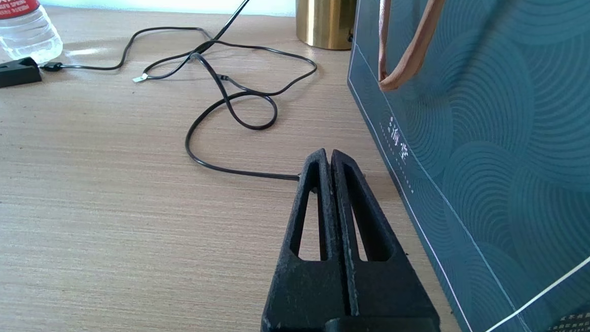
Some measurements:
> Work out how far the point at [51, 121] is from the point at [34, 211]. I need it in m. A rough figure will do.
0.13
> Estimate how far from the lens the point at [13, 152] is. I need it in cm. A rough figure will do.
32
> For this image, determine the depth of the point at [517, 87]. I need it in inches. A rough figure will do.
5
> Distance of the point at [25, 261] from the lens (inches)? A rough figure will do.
9
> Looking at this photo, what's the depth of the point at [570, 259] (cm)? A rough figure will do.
12
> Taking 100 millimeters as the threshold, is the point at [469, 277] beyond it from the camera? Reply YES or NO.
YES.
